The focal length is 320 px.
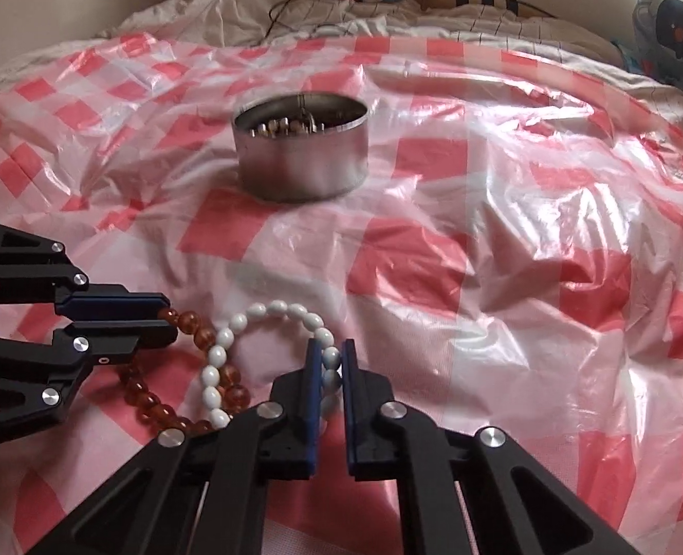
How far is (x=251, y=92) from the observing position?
279mm

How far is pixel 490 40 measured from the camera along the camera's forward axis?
43.8 centimetres

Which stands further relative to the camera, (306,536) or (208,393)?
(208,393)

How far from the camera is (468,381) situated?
0.12 meters

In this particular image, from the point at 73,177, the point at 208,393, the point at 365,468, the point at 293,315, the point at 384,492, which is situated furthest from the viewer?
the point at 73,177

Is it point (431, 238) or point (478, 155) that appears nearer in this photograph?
point (431, 238)

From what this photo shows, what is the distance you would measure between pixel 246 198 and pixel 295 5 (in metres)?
0.70

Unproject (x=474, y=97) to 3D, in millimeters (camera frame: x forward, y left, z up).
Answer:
(293, -152, 202)

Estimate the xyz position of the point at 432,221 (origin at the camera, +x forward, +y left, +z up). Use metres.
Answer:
(0.176, -0.053, 0.032)

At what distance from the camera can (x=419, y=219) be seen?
17.8 centimetres

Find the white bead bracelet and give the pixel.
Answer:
(274,311)

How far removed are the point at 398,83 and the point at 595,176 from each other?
224 mm

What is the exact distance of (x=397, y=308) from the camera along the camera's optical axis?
0.14 meters

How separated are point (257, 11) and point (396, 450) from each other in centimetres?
84.5

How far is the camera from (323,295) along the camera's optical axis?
14.9 cm

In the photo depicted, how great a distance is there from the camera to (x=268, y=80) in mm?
326

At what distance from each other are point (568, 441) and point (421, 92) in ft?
1.10

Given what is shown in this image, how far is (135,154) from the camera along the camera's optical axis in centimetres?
24.0
